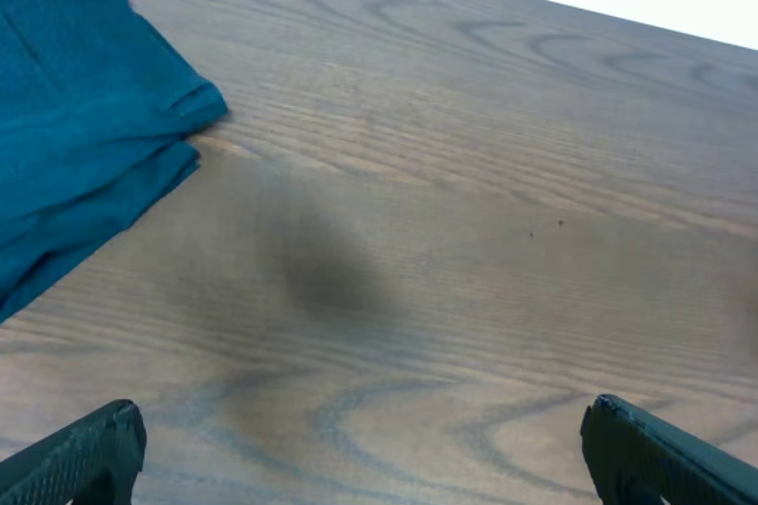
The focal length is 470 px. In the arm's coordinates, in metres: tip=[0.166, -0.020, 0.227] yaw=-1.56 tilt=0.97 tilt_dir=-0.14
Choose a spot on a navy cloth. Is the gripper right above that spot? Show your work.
Navy cloth: pixel (57, 100)
Spot straight below the gripper: (282, 480)
Gap right in the picture ~ -0.201 m
Gap up in the picture ~ 0.265 m
Picture right, in the arm's axes = (cos(yaw), sin(yaw)) = (cos(-1.56), sin(-1.56)) = (0.011, -1.000)
Picture up, in the arm's axes = (-sin(yaw), cos(yaw)) = (1.000, 0.011)
Move = gap right * picture right + gap up * picture up = -0.201 * (0.011, -1.000) + 0.265 * (1.000, 0.011) = (0.263, 0.204) m
Goal = tip + move = (0.166, -0.020) + (0.263, 0.204) = (0.429, 0.184) m
Length of the move = sqrt(0.263**2 + 0.204**2) = 0.333 m
Lined up (within 0.02 m)? 0.333 >= 0.02, so no
